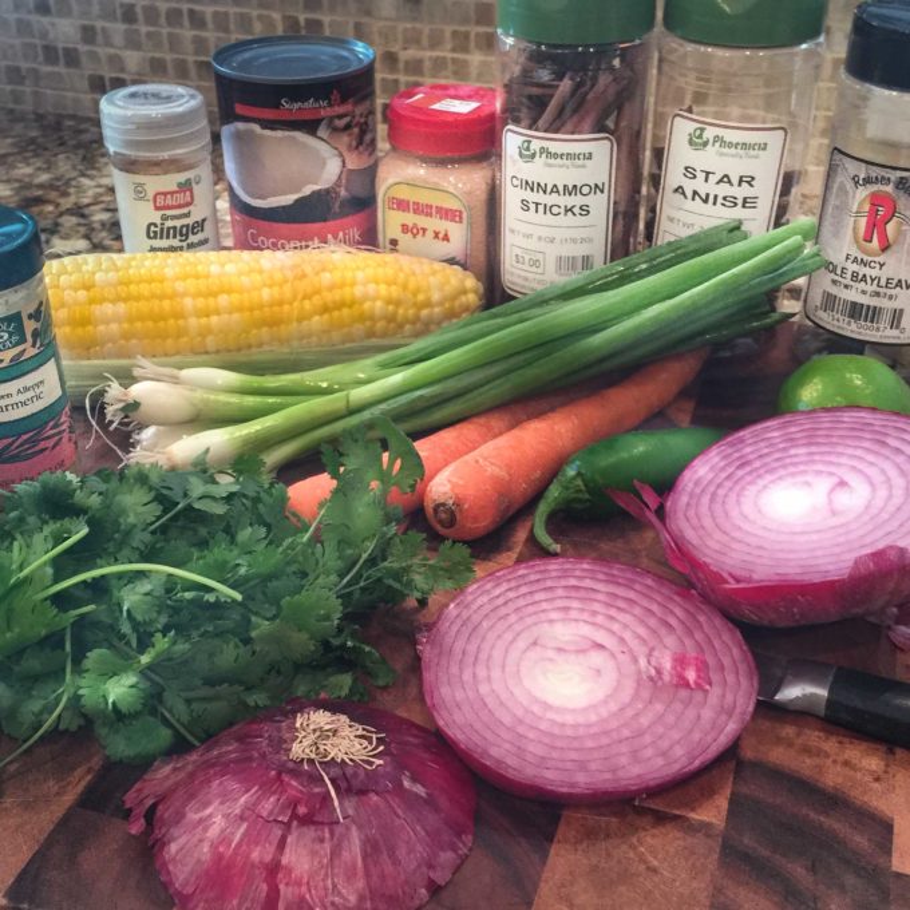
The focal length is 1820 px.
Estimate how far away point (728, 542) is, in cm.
57.3
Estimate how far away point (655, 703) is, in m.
0.54
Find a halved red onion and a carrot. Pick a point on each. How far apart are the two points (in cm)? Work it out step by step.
Halved red onion: pixel (307, 816), depth ≈ 49.6 cm
Carrot: pixel (438, 450), depth ≈ 63.8 cm
Difference in the image plane ≈ 10.6 cm
Depth difference = 63.8 - 49.6 = 14.2 cm
Straight-line distance = sqrt(difference in the image plane^2 + depth difference^2) = sqrt(10.6^2 + 14.2^2) = 17.7 cm
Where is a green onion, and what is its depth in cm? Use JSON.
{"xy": [518, 349], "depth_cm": 65.1}
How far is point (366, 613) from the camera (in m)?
0.58
